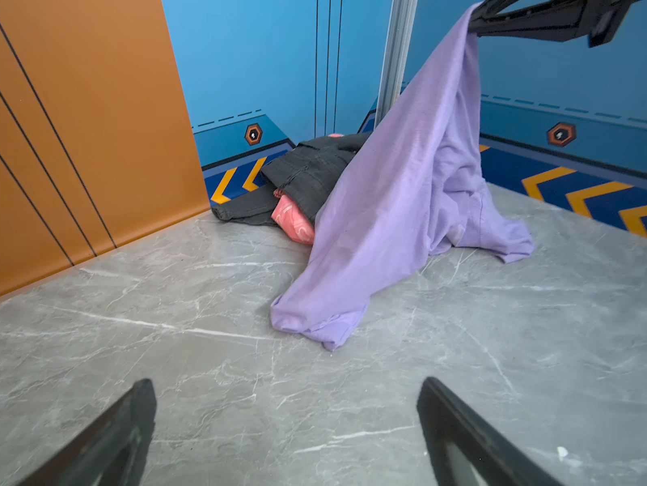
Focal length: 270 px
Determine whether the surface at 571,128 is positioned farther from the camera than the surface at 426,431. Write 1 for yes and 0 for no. 1
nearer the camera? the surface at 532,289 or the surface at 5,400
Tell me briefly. The surface at 5,400.
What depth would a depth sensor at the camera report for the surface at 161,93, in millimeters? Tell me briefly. Close to 430 millimetres.
